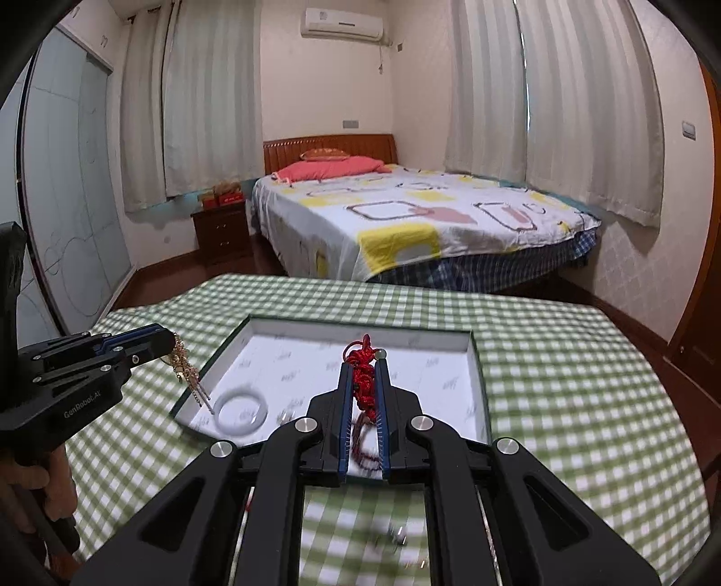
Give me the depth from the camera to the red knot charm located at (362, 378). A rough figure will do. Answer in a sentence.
The camera is separated from the red knot charm located at (362, 378) by 13 cm.

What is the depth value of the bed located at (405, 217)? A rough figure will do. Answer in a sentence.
The photo places the bed located at (405, 217) at a depth of 74 cm.

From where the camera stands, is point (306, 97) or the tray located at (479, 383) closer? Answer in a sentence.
Point (306, 97) and the tray located at (479, 383) differ in depth, and the closer of them is the tray located at (479, 383).

